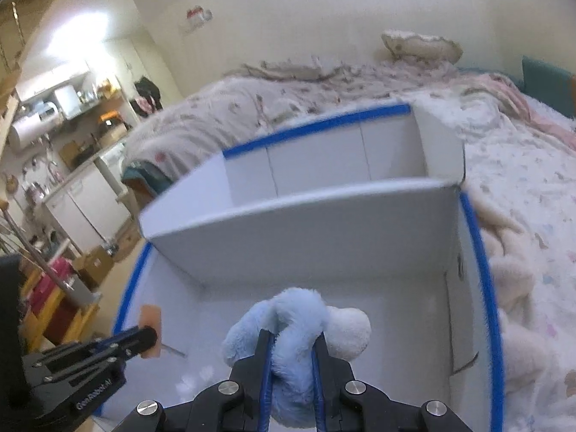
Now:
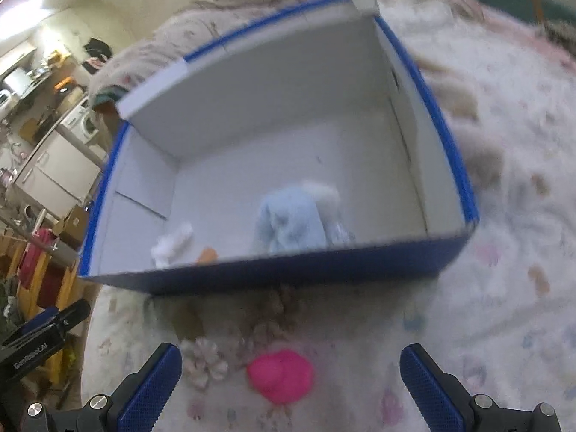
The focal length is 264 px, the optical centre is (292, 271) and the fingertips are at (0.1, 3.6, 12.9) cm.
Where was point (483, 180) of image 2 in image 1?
[518, 386]
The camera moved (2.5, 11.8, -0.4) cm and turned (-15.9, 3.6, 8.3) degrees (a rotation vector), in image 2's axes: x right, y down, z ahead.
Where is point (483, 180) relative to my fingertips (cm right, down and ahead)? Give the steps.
Match in image 1: (518, 386)
Lens distortion: too large to triangulate
Depth ~ 20.0 cm
Right of the camera ~ 19.0 cm
Down from the camera ~ -9.1 cm
Offset = (right, down, depth) - fingertips = (19.0, -9.1, 20.0) - (0.1, 3.6, 12.9) = (18.9, -12.7, 7.1) cm
Between the fingers? no
